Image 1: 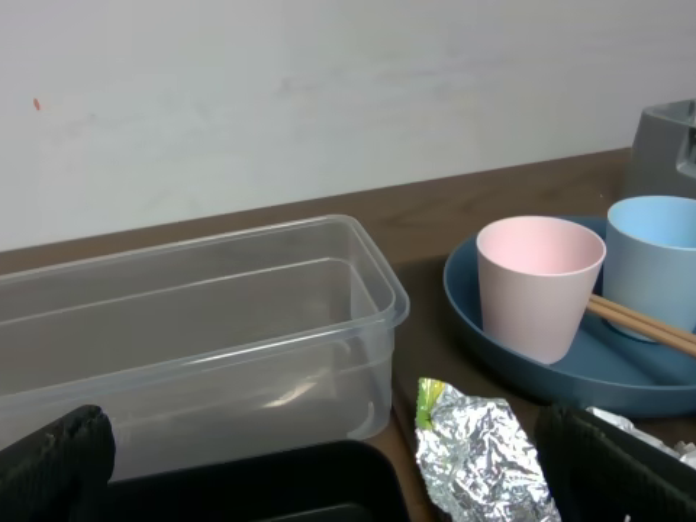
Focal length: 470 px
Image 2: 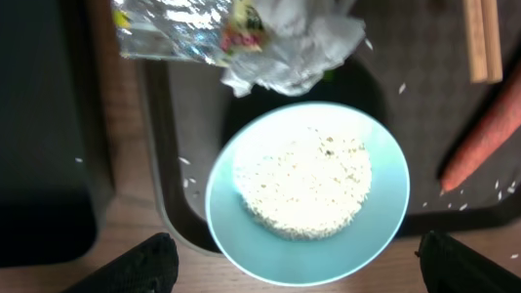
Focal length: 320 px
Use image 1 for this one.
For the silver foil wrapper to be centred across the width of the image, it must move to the left.
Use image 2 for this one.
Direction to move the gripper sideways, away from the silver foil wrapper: right.
